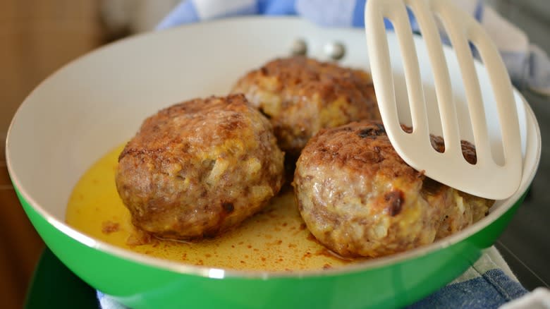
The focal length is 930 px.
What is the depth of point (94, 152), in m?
0.432
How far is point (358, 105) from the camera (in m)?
0.412
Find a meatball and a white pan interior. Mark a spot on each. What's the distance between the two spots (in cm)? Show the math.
Meatball: at (374, 195), depth ≈ 34.2 cm
White pan interior: at (167, 81), depth ≈ 48.4 cm
Gap in the image plane ≈ 10.7 cm
Depth gap = 48.4 − 34.2 = 14.2 cm
Total distance = √(gap in the image plane² + depth gap²) = √(10.7² + 14.2²) = 17.8 cm
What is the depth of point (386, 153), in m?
0.353
